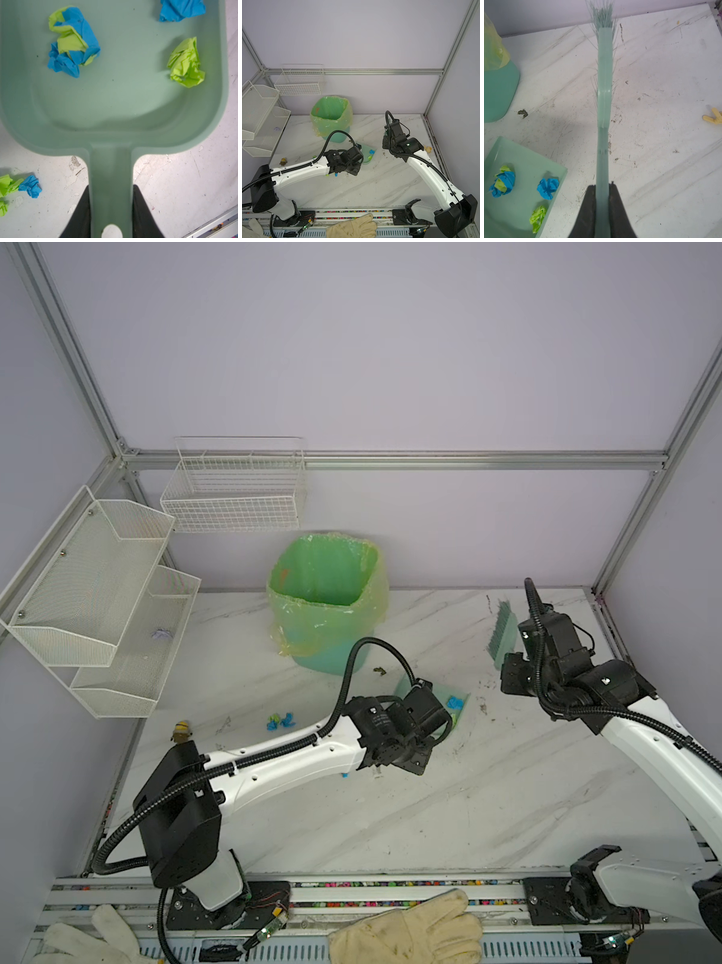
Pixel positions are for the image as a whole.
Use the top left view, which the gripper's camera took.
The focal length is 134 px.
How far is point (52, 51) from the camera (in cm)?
9.6
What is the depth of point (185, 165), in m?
0.219
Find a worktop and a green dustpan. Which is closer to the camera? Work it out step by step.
Worktop: pixel (234, 165), depth: about 22.4 cm
Green dustpan: pixel (121, 107), depth: about 10.6 cm
Comparison: 10.6 < 22.4
Closer: green dustpan
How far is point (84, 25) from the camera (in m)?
0.087
